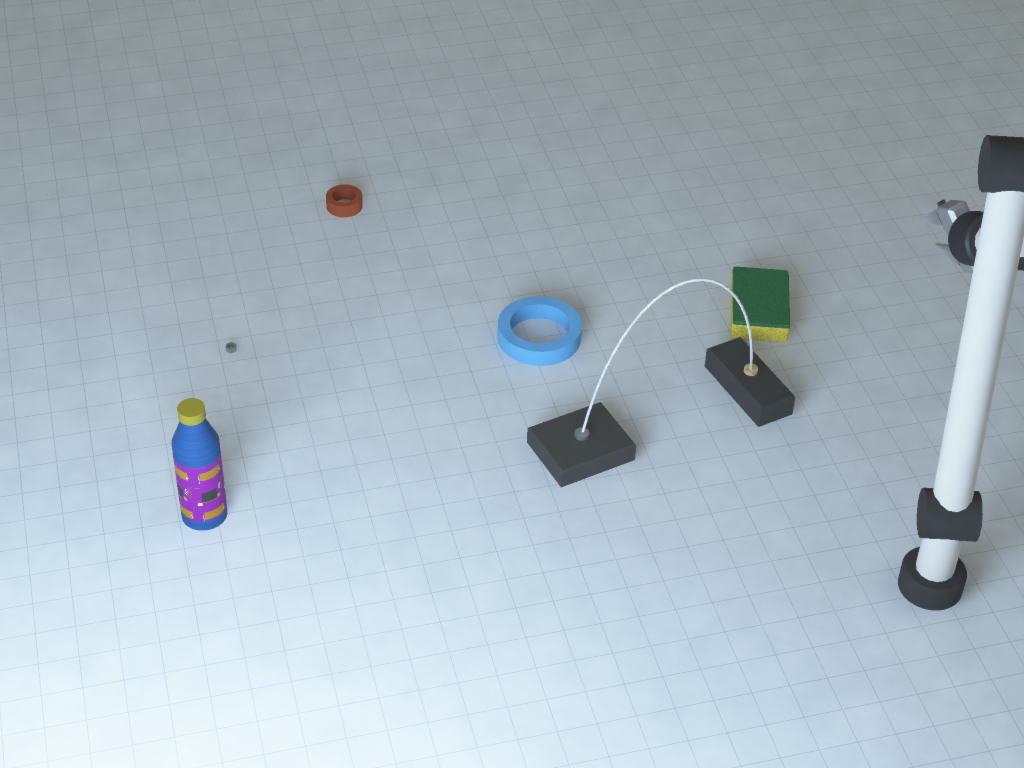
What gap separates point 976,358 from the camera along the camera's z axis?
190.0cm

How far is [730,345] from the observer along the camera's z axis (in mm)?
2341

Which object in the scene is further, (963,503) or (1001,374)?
(1001,374)

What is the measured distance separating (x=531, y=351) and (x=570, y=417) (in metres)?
0.13

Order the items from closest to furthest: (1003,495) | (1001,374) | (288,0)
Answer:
(1003,495) → (1001,374) → (288,0)

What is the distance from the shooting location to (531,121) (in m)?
2.74

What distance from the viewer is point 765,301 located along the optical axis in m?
2.41

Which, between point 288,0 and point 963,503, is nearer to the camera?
point 963,503

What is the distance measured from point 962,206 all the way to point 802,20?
926 mm

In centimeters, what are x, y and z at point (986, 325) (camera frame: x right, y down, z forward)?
(47.7, -5.9, 188.0)

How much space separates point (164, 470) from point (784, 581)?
2.406 ft

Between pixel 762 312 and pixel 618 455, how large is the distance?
320 millimetres

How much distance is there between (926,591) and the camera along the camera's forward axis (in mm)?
2055

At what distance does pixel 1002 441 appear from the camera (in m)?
2.28

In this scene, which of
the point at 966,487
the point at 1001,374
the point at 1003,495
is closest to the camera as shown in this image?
the point at 966,487

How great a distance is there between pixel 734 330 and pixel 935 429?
0.932ft

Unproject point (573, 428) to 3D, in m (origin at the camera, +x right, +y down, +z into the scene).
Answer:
(0.073, 0.053, 2.234)

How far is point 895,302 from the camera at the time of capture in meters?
2.46

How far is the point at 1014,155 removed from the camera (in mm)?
1789

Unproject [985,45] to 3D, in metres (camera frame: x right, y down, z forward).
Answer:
(0.740, -0.529, 2.924)

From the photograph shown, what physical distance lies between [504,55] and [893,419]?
0.93 m

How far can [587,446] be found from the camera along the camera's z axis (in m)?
2.21
